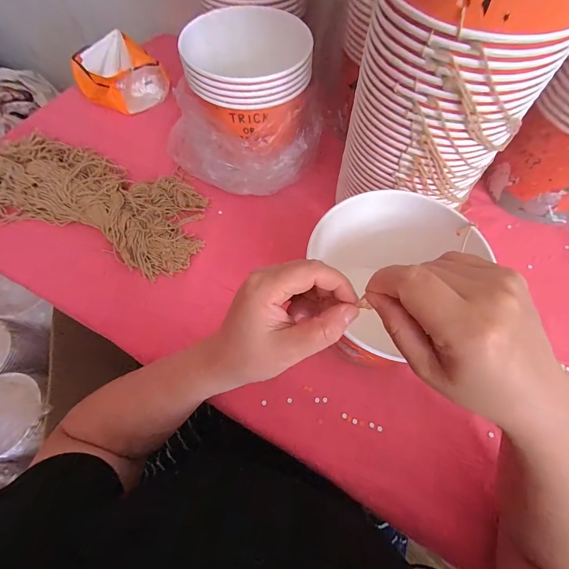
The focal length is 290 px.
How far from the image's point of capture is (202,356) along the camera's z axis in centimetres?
21.6

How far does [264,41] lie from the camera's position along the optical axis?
0.441m

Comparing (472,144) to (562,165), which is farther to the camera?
(562,165)

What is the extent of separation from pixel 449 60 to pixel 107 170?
1.546ft

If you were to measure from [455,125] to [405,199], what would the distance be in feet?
0.228

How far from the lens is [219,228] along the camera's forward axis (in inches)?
17.23

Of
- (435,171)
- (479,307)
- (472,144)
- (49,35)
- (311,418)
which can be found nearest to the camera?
(479,307)

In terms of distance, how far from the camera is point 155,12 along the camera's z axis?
36.39 inches

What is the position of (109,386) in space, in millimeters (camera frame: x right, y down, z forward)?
(-165, 97, 282)

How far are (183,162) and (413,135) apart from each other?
1.158 ft

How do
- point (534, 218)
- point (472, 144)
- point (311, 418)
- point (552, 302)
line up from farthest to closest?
point (534, 218) → point (552, 302) → point (311, 418) → point (472, 144)

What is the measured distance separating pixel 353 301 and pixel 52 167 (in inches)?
19.66

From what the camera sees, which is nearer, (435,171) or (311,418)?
(435,171)

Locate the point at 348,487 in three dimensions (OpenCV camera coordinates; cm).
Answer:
(6.6, 20.8, 30.2)

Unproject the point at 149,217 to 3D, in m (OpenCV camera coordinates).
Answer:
(-0.190, -0.094, 0.417)

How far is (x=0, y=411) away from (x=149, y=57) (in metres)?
0.727

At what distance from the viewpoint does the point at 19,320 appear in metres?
0.702

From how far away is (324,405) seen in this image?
0.332 m

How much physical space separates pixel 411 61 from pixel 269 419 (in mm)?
357

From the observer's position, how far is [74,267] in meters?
0.567

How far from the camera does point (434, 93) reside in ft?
0.749

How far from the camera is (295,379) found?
339mm

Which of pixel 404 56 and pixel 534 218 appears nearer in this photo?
pixel 404 56
